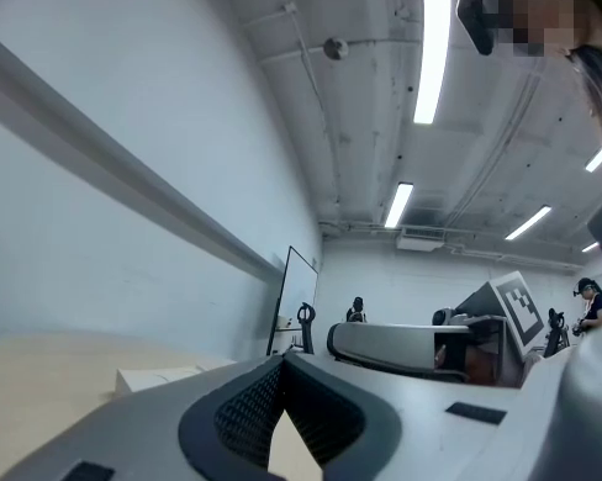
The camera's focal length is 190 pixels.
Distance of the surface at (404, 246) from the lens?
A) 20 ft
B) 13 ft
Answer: B) 13 ft
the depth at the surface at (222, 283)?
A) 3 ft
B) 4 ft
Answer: B) 4 ft
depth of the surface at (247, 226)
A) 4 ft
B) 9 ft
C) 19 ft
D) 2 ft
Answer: A) 4 ft
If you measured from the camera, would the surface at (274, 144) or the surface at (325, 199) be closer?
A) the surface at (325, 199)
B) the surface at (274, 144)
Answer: B) the surface at (274, 144)
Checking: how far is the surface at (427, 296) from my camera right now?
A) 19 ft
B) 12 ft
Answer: B) 12 ft
